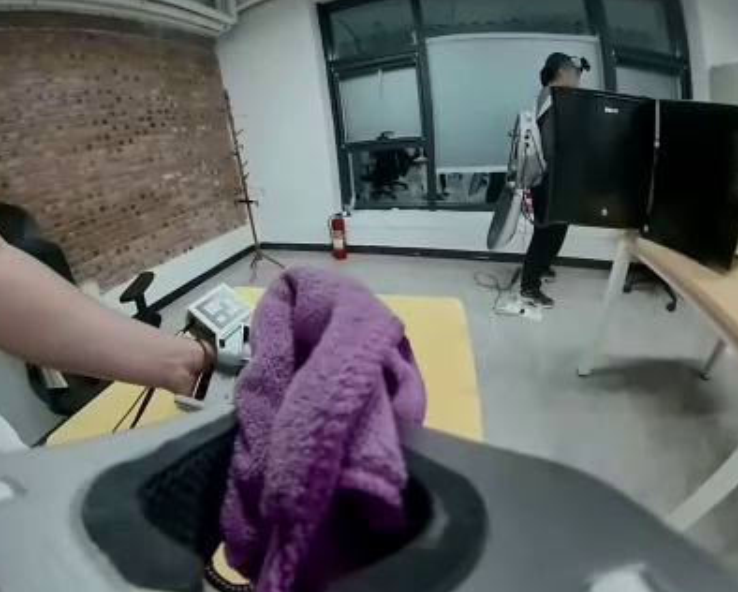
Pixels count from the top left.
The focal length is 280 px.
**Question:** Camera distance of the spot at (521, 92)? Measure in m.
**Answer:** 2.06

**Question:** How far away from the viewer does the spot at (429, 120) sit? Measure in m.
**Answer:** 2.29

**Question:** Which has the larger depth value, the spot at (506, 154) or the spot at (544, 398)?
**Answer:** spot at (506, 154)

